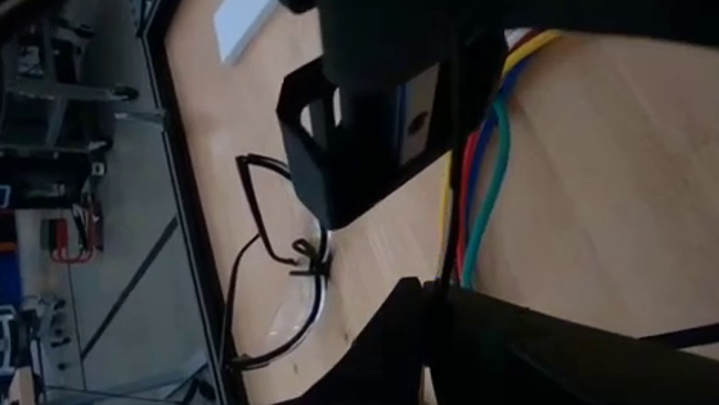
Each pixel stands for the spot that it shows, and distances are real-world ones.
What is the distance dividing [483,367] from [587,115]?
0.172 meters

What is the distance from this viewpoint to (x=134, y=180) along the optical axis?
127.38 inches

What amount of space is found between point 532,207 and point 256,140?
0.263 meters

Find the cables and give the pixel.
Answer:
[482, 166]

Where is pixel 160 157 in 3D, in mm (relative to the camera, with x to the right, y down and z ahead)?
(-1132, -255, 2886)

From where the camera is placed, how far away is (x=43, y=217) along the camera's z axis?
3.990m

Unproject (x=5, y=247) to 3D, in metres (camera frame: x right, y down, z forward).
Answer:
(-2.785, 0.359, 4.006)

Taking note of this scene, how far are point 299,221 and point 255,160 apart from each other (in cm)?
7.0

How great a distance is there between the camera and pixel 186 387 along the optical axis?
2580 mm

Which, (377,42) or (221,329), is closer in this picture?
(377,42)

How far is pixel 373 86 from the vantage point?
0.070 m

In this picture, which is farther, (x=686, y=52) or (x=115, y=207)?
(x=115, y=207)

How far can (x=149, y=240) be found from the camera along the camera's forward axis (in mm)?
3021

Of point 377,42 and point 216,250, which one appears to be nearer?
point 377,42

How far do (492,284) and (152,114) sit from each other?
0.433 m

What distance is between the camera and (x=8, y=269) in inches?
156.49

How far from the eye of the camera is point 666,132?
0.186 m

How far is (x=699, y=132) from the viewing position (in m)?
0.177
